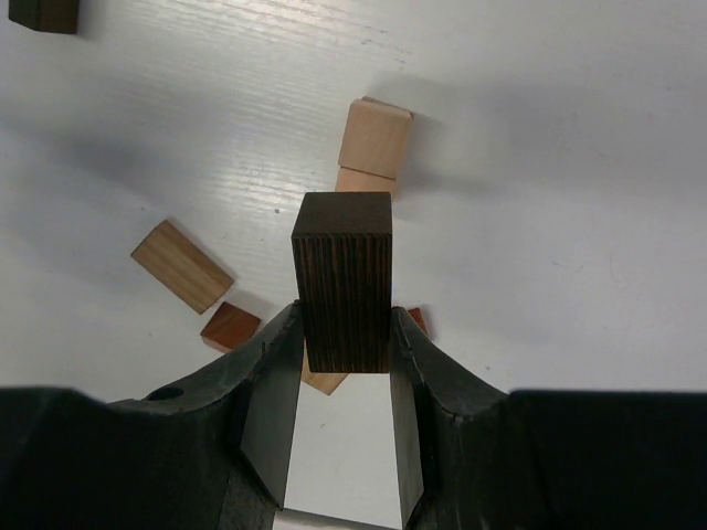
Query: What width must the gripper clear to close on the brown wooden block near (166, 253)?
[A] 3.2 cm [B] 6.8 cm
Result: A
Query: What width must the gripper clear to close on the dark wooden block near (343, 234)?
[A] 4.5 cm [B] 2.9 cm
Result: B
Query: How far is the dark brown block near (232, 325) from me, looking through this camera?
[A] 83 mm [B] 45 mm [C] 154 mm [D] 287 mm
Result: D
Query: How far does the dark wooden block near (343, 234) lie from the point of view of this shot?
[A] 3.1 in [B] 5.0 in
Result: B
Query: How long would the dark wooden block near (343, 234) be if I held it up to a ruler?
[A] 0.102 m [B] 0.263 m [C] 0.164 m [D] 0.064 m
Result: D
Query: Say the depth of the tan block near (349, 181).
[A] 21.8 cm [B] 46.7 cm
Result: A
